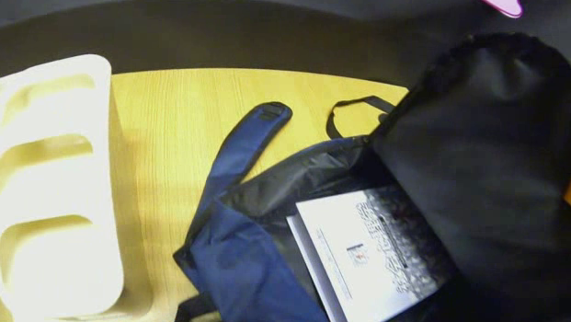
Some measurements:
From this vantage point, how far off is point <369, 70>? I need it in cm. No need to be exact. About 59 centimeters.
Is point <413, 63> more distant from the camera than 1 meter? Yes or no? No.
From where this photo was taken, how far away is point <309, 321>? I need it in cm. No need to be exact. About 25 centimeters.
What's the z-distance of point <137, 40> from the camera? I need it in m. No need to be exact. About 0.40 meters.
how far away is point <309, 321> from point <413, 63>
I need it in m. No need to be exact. About 0.59 meters.
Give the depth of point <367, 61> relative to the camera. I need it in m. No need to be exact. About 0.56 meters.
